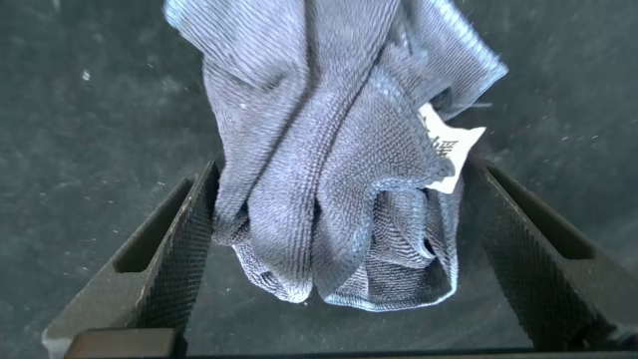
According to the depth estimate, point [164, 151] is 0.141 m from the camera.
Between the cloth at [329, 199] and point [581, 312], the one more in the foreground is point [581, 312].
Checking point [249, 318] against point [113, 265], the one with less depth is point [113, 265].
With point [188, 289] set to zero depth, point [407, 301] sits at 0.055 m.
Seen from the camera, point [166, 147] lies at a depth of 0.141 m.
